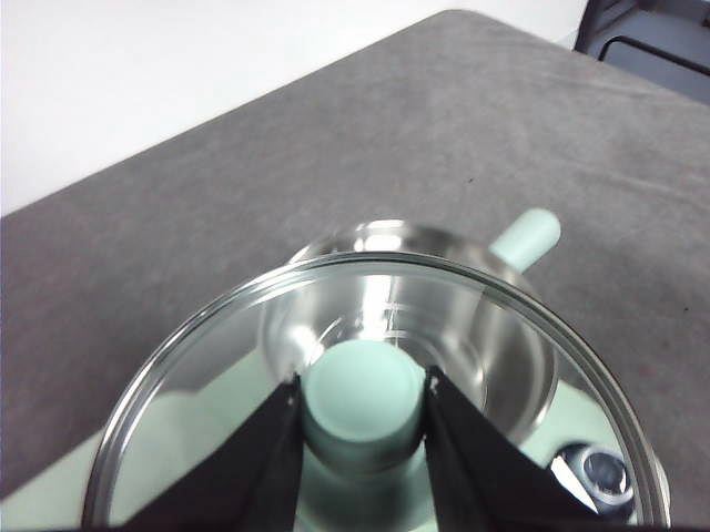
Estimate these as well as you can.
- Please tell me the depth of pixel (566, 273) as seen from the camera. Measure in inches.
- About 19.1 in from the camera.
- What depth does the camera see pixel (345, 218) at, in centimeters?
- Somewhere near 51.4 cm.
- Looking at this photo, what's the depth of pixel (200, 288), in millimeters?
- 445 mm or so.
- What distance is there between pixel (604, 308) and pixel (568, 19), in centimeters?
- My estimate is 104.8 cm.
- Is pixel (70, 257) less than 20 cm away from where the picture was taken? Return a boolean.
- false
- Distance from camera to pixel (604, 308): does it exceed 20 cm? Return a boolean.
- true
